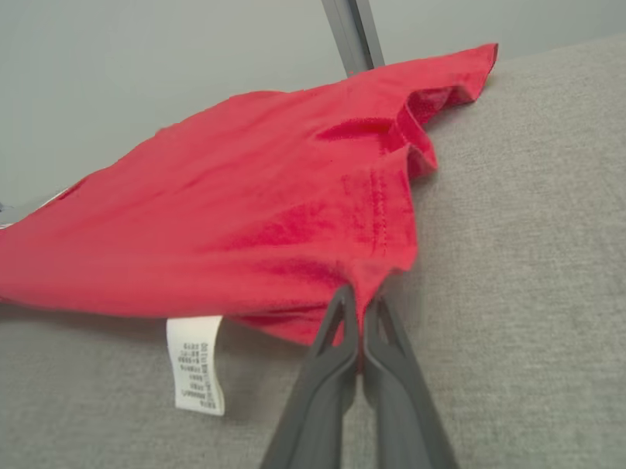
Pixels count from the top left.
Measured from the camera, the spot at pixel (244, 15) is 63.2 centimetres away.
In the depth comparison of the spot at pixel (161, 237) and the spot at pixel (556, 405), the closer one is the spot at pixel (556, 405).
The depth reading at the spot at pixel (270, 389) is 13.8 centimetres.
